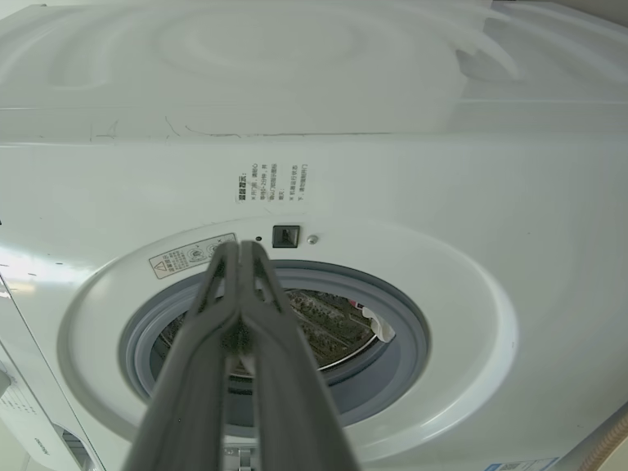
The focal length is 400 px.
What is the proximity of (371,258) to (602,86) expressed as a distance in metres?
0.246

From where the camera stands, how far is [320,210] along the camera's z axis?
303 millimetres

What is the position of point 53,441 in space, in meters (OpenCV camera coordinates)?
(-0.365, 0.295, 0.509)

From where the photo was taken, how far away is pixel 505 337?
0.457 metres

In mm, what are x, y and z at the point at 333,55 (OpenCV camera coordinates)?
(19, -186, 421)

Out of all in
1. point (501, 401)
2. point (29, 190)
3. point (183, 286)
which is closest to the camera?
point (29, 190)

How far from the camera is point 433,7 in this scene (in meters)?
0.689

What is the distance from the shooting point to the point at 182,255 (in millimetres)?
338

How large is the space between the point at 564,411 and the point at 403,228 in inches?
16.65

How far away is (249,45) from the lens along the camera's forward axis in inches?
17.16

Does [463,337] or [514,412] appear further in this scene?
[514,412]

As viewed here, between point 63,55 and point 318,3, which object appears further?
point 318,3

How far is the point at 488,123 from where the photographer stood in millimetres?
303

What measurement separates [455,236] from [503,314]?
5.59 inches

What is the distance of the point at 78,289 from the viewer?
1.055ft

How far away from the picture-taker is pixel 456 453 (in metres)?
0.624

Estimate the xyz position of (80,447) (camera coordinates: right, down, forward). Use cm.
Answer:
(-33.2, 30.8, 52.5)

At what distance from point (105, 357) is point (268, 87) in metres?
0.336

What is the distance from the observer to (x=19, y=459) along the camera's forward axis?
103.1 cm

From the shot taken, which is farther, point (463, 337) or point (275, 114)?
point (463, 337)

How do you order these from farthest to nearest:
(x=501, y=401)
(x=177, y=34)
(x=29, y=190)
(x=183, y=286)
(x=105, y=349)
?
(x=501, y=401) → (x=177, y=34) → (x=105, y=349) → (x=183, y=286) → (x=29, y=190)

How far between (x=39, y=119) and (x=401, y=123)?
254mm

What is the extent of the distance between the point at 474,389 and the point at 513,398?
0.046 metres
